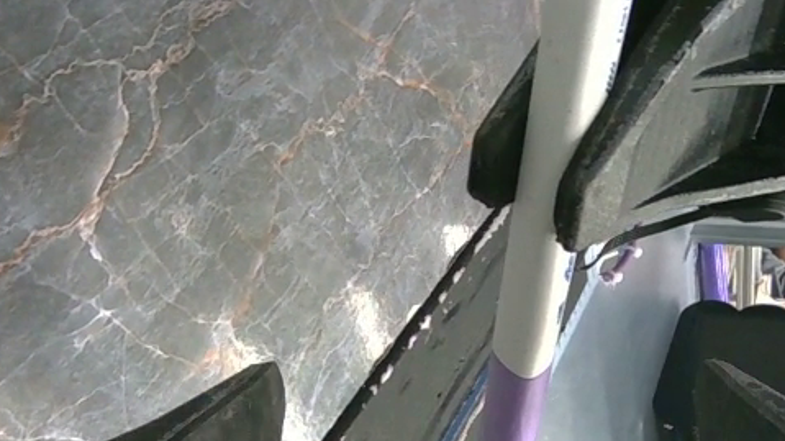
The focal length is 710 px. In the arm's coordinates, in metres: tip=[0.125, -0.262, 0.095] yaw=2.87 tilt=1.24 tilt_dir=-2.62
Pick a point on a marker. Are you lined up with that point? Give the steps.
Marker: at (590, 5)
Spot straight below the gripper: (488, 376)
Offset right in the image ≈ -0.029 m (measured parallel to the ground, though from here the point appears right of the landing spot)
Offset up in the image ≈ 0.064 m
Image right, in the arm's axes = (cos(yaw), sin(yaw)) = (cos(2.87), sin(2.87)) = (-0.963, 0.268)
Image up, in the arm's axes = (-sin(yaw), cos(yaw)) = (-0.268, -0.963)
Move = offset right * image right + offset up * image up = -0.029 * (-0.963, 0.268) + 0.064 * (-0.268, -0.963) = (0.011, -0.069) m
New position = tip + move = (0.125, -0.262) + (0.011, -0.069) = (0.136, -0.331) m
Length of the move = sqrt(0.011^2 + (-0.069)^2) = 0.070 m
Lined up (within 0.02 m)? 0.070 >= 0.02, so no
